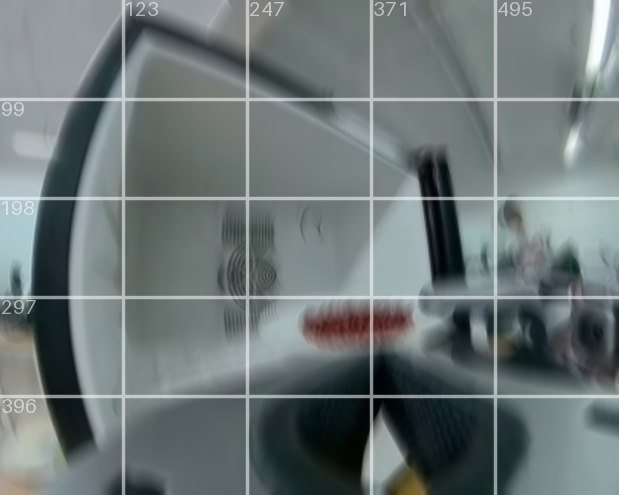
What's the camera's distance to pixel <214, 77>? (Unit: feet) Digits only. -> 0.5
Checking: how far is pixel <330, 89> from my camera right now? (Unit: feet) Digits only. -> 8.2
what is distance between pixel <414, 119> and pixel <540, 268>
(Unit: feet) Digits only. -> 11.8
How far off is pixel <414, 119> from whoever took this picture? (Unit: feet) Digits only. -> 9.4
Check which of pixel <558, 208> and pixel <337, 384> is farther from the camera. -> pixel <558, 208>
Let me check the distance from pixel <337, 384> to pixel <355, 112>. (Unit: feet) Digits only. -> 11.3
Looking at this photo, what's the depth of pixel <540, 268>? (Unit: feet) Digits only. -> 0.4
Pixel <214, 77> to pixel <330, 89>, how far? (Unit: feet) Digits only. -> 9.8
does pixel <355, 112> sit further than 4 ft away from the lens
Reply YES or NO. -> YES.
